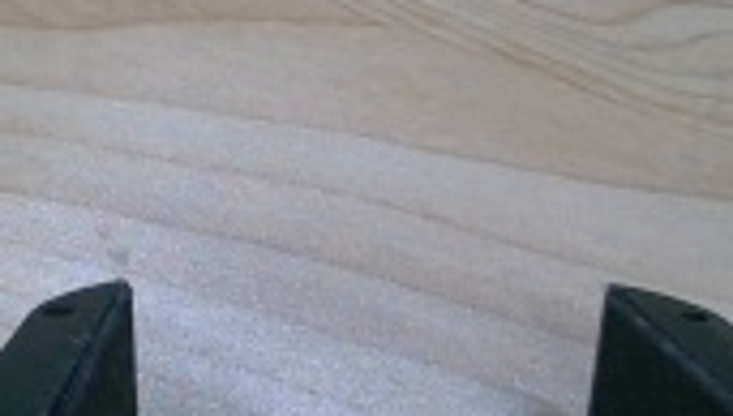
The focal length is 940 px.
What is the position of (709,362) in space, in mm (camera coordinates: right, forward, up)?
(28, 79, -13)

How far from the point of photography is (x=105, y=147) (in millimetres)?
131

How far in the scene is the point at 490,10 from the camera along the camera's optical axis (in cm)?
15.2

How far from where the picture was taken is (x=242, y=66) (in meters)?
0.142

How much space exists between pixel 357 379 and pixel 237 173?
0.035 meters

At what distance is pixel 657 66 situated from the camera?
14.7cm

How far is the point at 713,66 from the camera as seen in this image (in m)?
0.148

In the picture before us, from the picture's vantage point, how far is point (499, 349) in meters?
0.117

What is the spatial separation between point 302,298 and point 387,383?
16mm

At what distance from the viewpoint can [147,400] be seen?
109 millimetres

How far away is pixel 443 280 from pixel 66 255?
0.049 m

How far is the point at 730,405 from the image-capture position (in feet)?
0.240

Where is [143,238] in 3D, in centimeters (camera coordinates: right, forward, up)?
(-3.0, 12.2, -0.4)

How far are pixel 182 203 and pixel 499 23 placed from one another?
0.058m

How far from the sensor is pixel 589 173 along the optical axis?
13.4 centimetres

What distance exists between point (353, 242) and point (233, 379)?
25 mm

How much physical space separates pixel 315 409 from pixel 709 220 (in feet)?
0.199

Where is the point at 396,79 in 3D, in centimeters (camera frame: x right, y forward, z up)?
(0.4, 14.2, 1.9)
